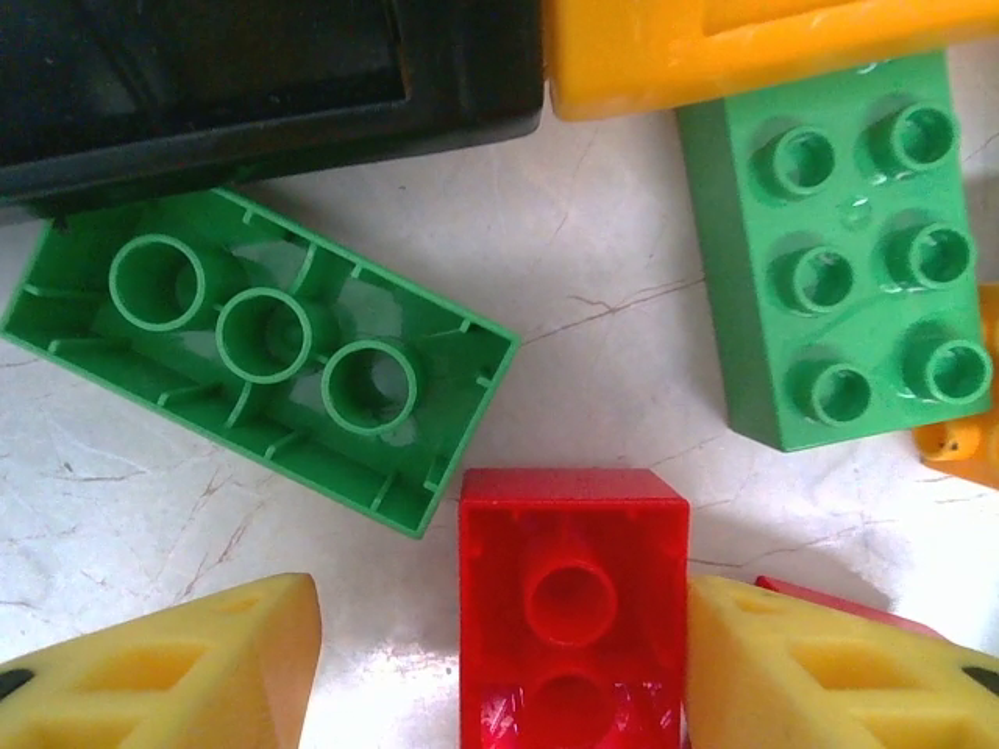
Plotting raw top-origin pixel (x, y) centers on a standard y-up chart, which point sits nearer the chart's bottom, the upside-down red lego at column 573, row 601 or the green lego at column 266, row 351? The green lego.
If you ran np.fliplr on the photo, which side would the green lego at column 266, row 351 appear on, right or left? Right.
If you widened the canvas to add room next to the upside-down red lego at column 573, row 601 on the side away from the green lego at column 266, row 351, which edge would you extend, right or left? Right.
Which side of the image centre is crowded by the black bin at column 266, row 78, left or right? Left.
